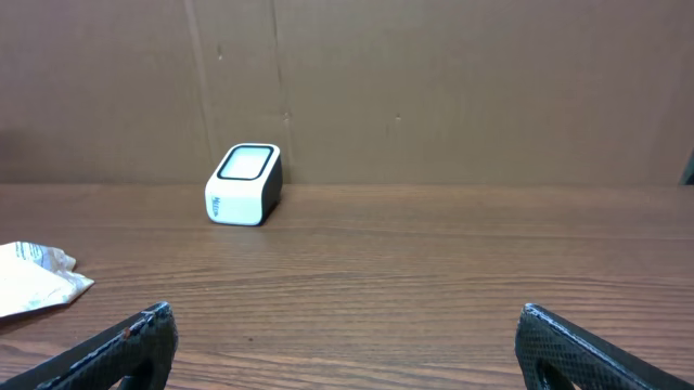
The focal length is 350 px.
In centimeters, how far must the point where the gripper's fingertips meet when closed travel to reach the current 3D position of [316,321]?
26.6

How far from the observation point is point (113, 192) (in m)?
0.661

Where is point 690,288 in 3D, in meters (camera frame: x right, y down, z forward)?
(0.361, 0.099, 0.364)

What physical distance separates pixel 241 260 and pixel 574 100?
21.99 inches

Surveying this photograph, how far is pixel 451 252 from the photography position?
43.8cm

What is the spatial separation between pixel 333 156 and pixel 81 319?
421 mm

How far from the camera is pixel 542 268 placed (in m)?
0.404

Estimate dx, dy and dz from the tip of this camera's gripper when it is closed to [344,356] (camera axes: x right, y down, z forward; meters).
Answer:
(0.001, 0.107, 0.209)

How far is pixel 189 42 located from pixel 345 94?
0.892 ft

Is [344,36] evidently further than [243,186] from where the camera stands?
Yes

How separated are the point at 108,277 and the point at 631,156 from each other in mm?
797

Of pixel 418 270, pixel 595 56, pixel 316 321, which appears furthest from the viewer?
pixel 595 56

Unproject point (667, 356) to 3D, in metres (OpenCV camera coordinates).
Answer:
(0.269, 0.136, 0.291)

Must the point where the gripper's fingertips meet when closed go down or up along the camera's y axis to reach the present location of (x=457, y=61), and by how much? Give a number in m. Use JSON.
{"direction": "up", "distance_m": 0.242}

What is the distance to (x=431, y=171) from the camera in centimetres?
62.7

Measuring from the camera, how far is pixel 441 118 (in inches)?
23.14

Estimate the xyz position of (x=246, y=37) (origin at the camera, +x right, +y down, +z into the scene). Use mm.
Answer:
(-157, -253, 566)

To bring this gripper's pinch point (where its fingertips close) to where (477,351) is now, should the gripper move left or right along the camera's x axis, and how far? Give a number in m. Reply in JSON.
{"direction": "right", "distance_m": 0.116}

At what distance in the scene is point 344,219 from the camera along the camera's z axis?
0.528 meters

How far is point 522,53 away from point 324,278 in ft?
1.473

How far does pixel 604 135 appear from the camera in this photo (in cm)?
57.2

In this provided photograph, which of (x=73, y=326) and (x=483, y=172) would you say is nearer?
(x=73, y=326)

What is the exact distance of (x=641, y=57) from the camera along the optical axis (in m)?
0.520

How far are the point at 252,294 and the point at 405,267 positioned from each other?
17.7 cm

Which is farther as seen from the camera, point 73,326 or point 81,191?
point 81,191

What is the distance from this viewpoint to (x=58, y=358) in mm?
64

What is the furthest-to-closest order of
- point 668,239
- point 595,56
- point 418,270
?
1. point 595,56
2. point 668,239
3. point 418,270
